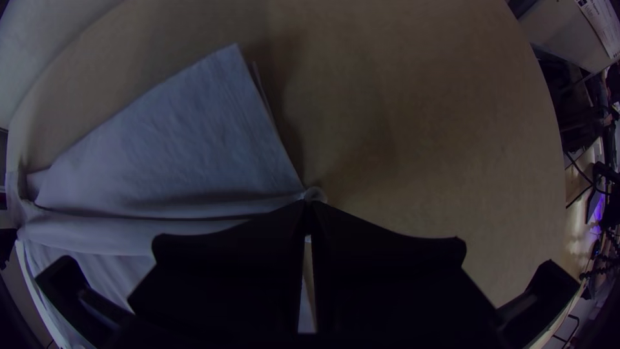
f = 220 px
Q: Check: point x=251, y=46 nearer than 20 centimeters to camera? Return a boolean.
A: True
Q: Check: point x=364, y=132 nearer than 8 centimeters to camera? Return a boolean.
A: False
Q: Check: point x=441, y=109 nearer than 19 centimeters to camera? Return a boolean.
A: True
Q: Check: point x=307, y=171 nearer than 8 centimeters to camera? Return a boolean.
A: False
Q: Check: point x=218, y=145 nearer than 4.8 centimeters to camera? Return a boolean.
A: False
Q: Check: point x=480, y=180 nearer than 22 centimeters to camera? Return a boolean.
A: True
